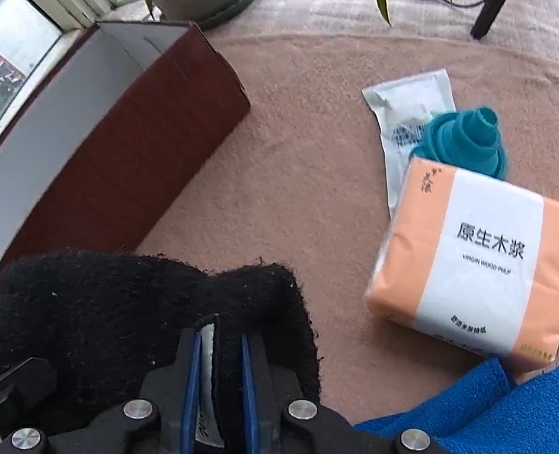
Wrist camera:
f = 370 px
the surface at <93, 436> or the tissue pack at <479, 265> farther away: tissue pack at <479, 265>
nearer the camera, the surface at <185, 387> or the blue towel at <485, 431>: surface at <185, 387>
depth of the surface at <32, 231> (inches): 8.3
